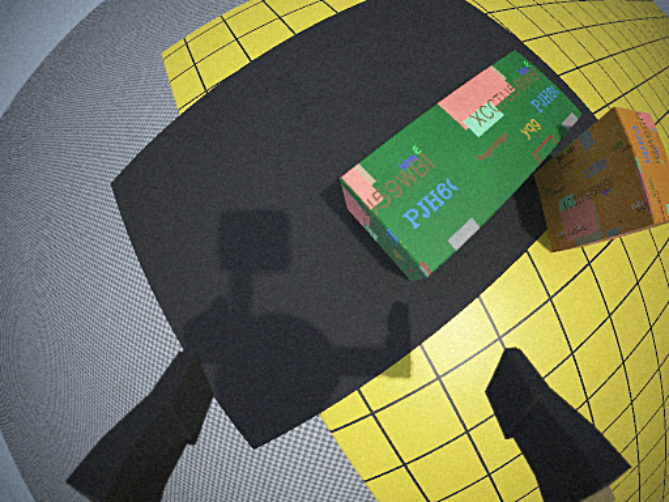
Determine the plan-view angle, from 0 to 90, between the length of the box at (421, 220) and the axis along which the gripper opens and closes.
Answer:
40°
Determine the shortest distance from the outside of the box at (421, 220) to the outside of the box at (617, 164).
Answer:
0.006 metres
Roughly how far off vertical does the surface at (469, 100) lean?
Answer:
90°
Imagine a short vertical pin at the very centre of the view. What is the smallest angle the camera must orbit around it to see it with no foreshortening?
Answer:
80°
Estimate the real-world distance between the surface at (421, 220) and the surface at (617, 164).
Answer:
0.115 metres
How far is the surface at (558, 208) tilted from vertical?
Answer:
0°
